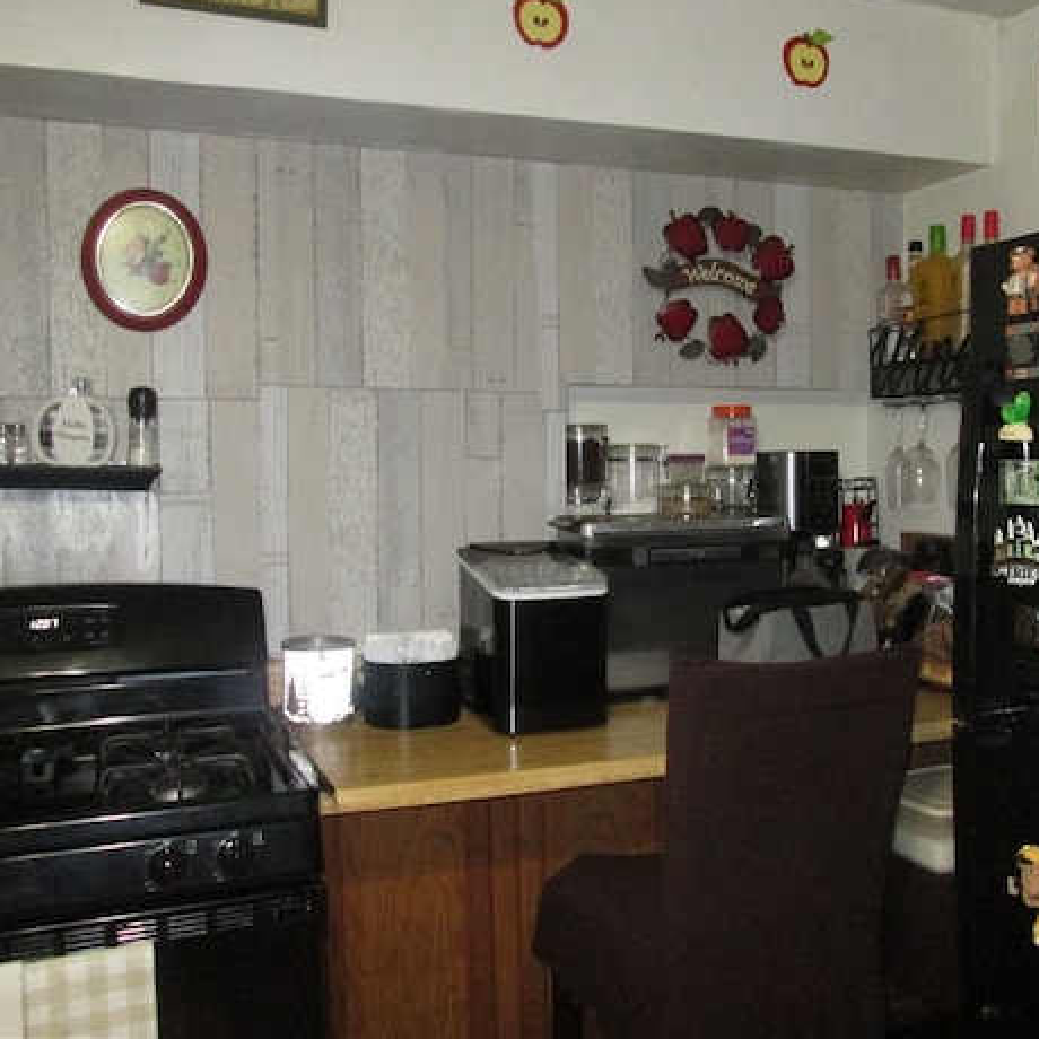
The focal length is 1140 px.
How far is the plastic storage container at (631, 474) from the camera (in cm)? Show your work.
Endpoints: (634, 443), (634, 514)
Real span ≈ 16.1 cm
Span in the image = 514 - 443 = 71 px
Depth = focal length × real span / span in the image = 1140 × 16.1 / 71 = 258.5 cm
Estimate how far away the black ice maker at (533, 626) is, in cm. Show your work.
Endpoints: (533, 541), (533, 733)
Real span ≈ 34.5 cm
Span in the image = 733 - 541 = 192 px
Depth = focal length × real span / span in the image = 1140 × 34.5 / 192 = 204.8 cm
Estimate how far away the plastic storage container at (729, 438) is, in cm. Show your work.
Endpoints: (732, 403), (732, 465)
Real span ≈ 14.4 cm
Span in the image = 465 - 403 = 62 px
Depth = focal length × real span / span in the image = 1140 × 14.4 / 62 = 264.8 cm
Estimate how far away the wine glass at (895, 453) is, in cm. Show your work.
Endpoints: (899, 408), (891, 510)
Real span ≈ 25.1 cm
Span in the image = √((899 - 891)² + (510 - 408)²) = 102 px
Depth = focal length × real span / span in the image = 1140 × 25.1 / 102 = 280.5 cm
